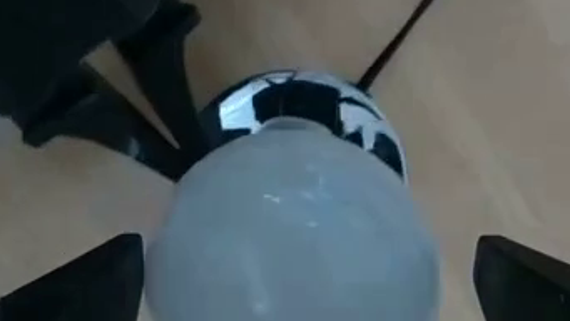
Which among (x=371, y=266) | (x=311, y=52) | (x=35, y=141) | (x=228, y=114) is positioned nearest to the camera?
(x=371, y=266)

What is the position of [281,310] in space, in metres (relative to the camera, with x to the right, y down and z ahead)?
(-0.001, 0.028, 0.101)

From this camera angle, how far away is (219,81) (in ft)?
0.792

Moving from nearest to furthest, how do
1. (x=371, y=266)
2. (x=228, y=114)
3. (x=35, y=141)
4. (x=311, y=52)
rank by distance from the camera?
(x=371, y=266)
(x=35, y=141)
(x=228, y=114)
(x=311, y=52)

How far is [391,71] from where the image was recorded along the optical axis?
0.785ft

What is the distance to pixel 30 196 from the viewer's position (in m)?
0.247

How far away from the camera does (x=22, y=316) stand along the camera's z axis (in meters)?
0.068

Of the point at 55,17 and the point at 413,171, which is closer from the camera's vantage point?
the point at 55,17

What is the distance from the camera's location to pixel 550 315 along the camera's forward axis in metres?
0.084

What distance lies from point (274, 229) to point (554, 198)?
0.601 ft

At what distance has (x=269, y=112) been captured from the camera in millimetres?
216

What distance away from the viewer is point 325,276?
0.336ft

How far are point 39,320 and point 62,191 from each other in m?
0.193

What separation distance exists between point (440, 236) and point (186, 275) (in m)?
0.165

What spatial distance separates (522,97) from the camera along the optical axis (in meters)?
0.239

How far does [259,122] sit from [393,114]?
63 millimetres

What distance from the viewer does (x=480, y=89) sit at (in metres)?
0.239

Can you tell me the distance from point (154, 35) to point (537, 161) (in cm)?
17.1

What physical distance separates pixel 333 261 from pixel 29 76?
7.8 cm

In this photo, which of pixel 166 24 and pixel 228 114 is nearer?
pixel 166 24

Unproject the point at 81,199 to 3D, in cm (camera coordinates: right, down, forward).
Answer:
(-9.5, 1.8, 24.7)

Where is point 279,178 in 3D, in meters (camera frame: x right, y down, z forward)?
(-0.001, 0.003, 0.106)
